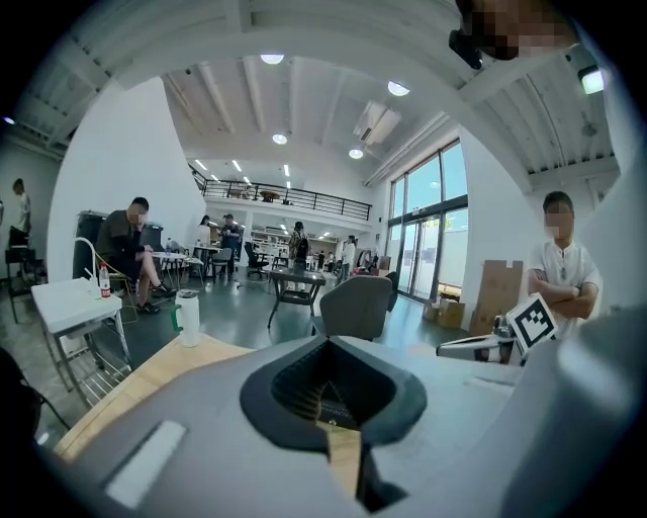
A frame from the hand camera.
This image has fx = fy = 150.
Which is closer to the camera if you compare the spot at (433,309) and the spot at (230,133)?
The spot at (433,309)
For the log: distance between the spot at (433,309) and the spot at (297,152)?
6.99 metres
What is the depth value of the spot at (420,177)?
3.98 metres
